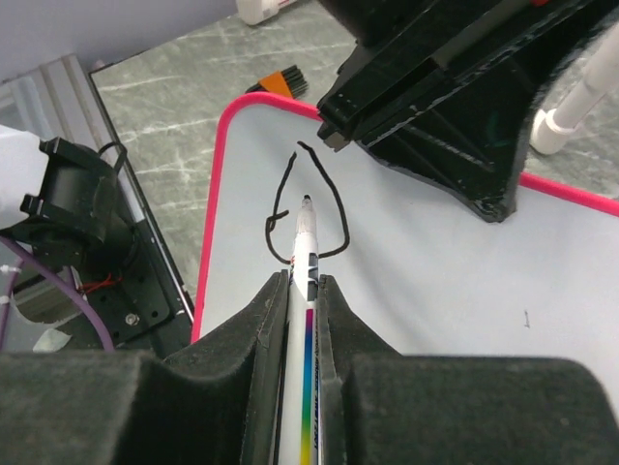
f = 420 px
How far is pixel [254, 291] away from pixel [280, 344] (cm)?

14.4 centimetres

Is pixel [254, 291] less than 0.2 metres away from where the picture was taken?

no

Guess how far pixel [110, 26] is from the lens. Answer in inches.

21.7 inches

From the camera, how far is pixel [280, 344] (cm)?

11.5 centimetres

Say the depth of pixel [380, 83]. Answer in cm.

12.9 centimetres

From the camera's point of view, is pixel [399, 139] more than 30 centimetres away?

no

